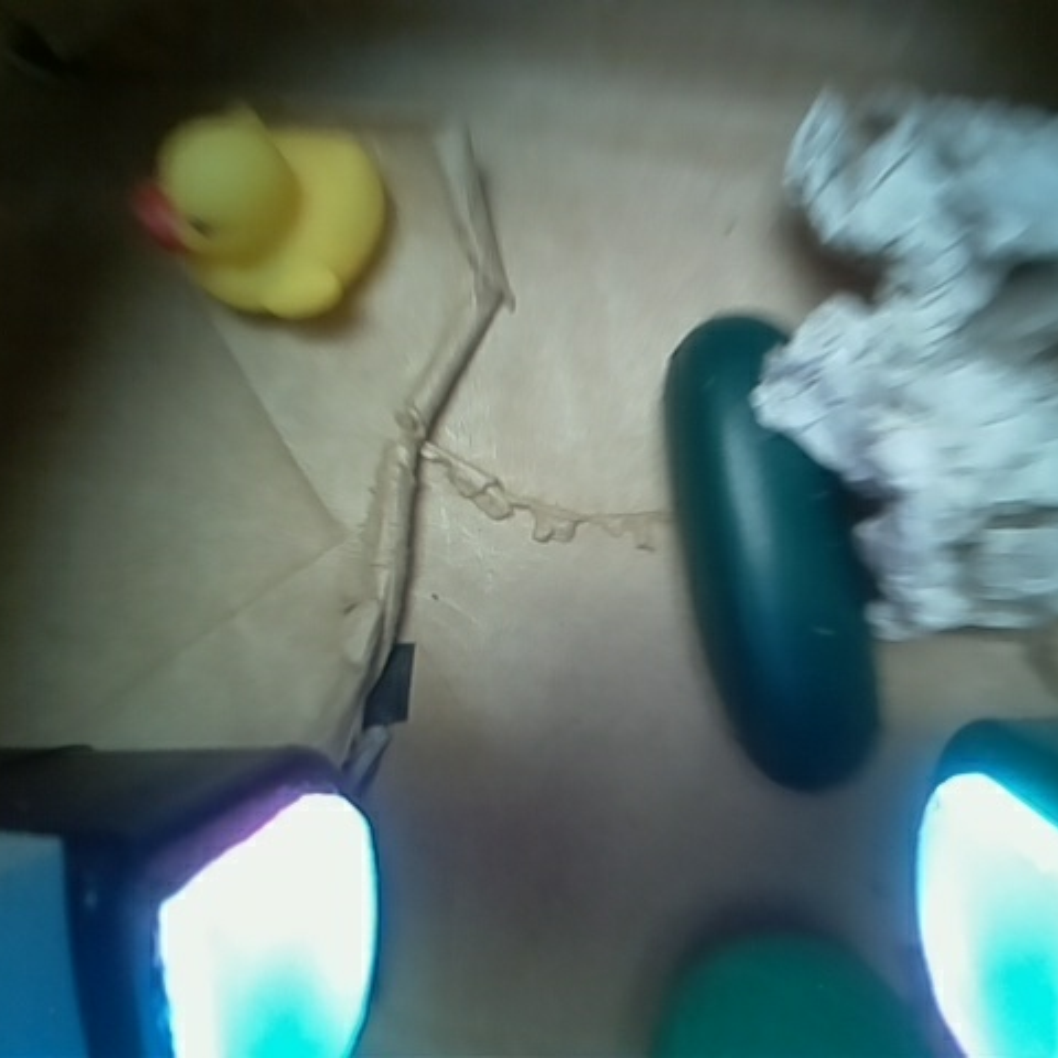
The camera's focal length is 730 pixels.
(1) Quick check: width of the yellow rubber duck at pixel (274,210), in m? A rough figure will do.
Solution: Best guess: 0.03 m.
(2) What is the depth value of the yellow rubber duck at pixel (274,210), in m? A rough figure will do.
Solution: 0.11 m, roughly.
